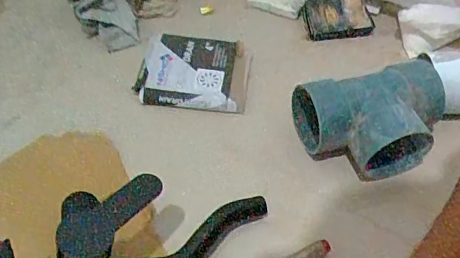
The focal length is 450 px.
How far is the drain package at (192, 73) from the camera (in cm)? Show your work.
Opposite edges: (138, 71), (248, 82)
True size ≈ 14.7 cm
Size in pixels = √((248 - 138)² + (82 - 71)²) = 111 px
Depth = focal length · true size / size in pixels = 450 · 14.7 / 111 = 59.6 cm
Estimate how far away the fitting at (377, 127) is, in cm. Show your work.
Opposite edges: (292, 114), (443, 114)
True size ≈ 17.4 cm
Size in pixels = 443 - 292 = 151 px
Depth = focal length · true size / size in pixels = 450 · 17.4 / 151 = 51.9 cm
